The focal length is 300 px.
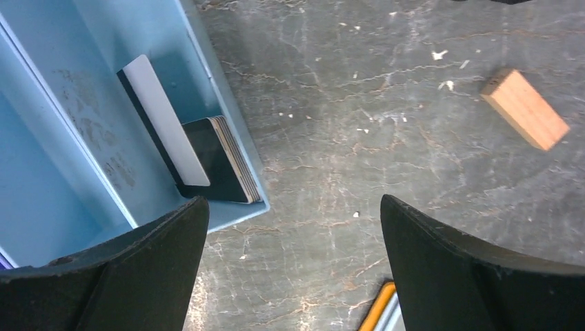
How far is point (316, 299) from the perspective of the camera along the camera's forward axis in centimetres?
28.8

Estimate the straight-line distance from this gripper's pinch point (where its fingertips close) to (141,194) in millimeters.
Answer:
96

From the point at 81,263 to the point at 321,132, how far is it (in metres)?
0.182

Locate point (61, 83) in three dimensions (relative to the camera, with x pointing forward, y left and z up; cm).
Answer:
(15.0, 12.0, 4.2)

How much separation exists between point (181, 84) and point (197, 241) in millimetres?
123

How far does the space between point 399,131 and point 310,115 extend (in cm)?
7.2

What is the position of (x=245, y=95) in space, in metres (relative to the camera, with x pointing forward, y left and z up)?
(0.217, 0.037, 0.052)

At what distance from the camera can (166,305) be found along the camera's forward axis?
0.100 m

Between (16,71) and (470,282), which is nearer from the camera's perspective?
(470,282)

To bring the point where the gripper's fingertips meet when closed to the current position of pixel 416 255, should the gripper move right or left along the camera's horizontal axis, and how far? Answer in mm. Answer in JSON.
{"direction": "right", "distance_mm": 44}

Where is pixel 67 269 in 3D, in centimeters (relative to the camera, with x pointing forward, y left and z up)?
(6.4, 5.0, -2.2)

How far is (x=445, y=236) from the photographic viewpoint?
0.093 meters

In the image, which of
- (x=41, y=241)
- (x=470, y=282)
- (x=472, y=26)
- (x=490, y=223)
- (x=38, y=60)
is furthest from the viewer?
(x=490, y=223)

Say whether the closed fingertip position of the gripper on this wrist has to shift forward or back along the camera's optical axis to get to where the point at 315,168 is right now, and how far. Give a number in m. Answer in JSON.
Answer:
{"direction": "forward", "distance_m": 0.093}

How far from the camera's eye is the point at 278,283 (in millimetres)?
277

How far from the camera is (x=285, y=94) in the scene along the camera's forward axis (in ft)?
0.721

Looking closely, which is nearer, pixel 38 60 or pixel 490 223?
pixel 38 60

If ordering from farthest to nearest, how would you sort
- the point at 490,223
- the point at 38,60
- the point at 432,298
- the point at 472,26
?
the point at 490,223, the point at 472,26, the point at 38,60, the point at 432,298

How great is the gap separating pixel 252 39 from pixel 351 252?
0.644ft

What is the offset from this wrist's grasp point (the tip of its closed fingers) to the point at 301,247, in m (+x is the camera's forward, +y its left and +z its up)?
(0.117, -0.006, -0.054)

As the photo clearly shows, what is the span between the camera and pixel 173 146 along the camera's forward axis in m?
0.194

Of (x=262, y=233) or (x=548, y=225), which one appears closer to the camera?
(x=262, y=233)

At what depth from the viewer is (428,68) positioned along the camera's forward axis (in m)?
0.223

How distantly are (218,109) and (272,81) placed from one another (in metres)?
0.044

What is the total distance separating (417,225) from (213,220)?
0.397ft

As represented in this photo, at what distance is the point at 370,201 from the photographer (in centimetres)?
25.6

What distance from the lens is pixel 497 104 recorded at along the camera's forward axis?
0.225 meters
